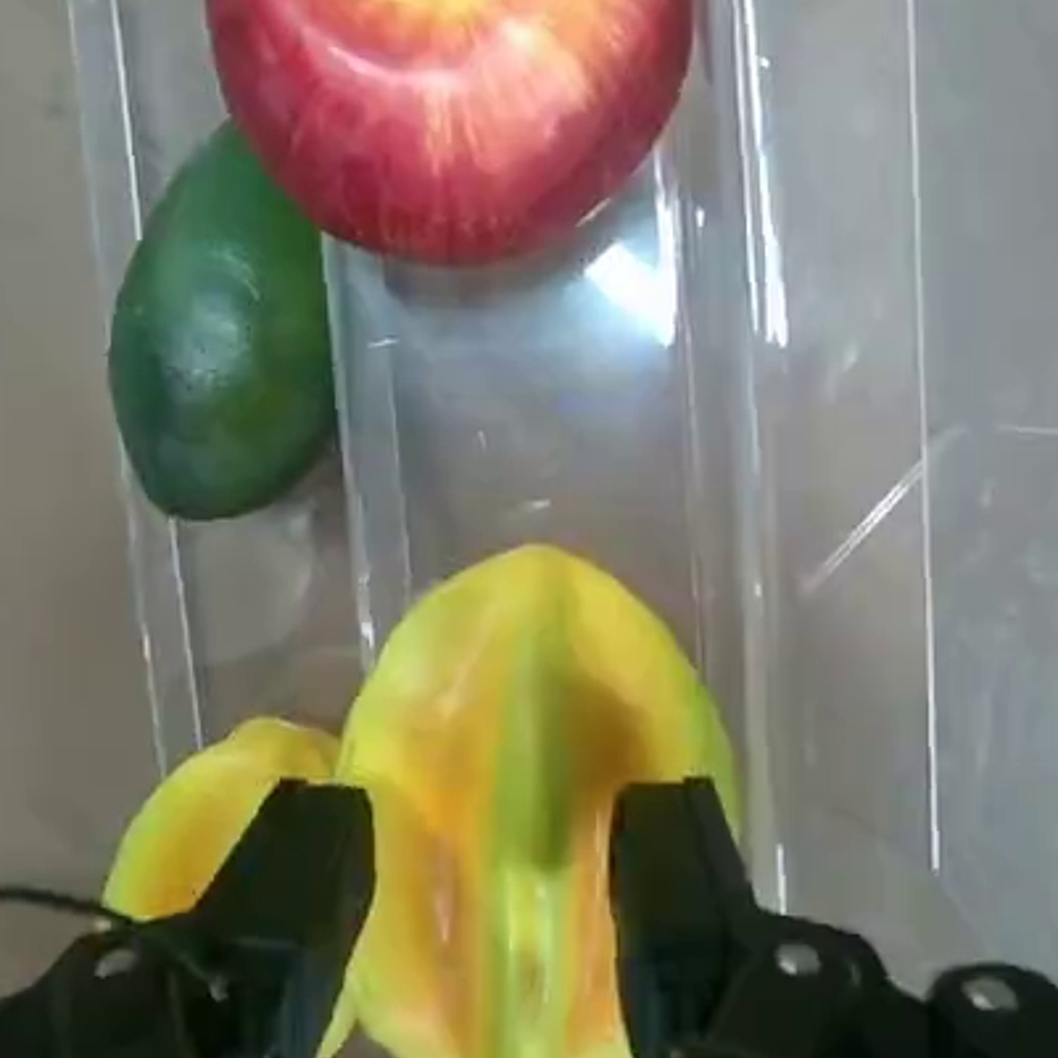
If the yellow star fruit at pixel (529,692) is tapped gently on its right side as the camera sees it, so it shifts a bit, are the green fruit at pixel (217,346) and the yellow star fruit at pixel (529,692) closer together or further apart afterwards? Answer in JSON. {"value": "closer together"}
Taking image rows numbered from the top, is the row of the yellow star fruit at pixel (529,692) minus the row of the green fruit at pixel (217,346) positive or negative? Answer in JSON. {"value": "positive"}
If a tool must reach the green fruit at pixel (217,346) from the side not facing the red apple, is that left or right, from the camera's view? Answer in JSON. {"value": "left"}
